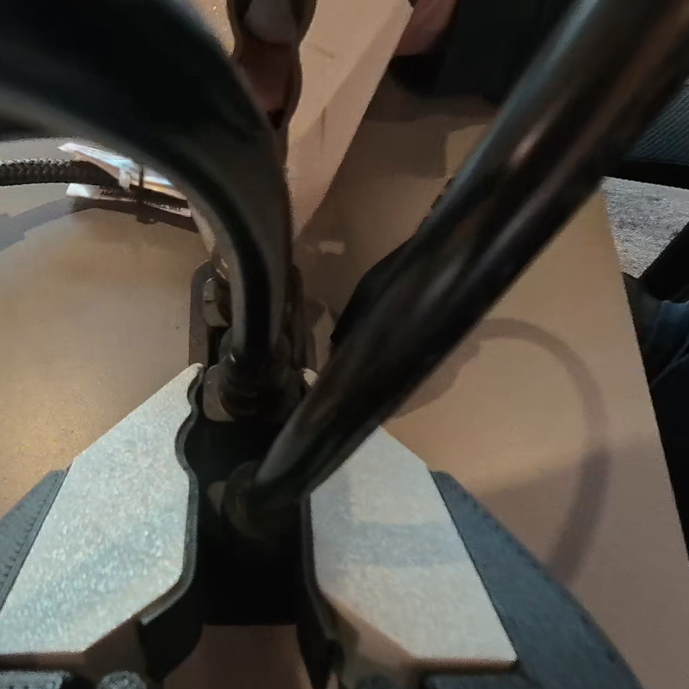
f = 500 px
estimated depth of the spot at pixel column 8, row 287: 17.3 centimetres
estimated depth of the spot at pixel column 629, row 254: 143.0 centimetres
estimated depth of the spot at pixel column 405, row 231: 23.6 centimetres
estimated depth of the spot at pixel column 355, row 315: 20.4 centimetres
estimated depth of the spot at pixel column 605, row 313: 23.9 centimetres
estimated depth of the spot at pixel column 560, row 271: 24.5 centimetres
